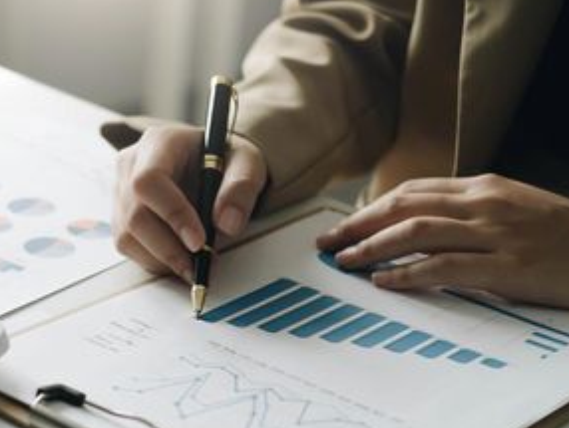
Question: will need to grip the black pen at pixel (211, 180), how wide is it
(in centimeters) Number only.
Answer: 1.1

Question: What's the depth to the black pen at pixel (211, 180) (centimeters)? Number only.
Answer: 115.6

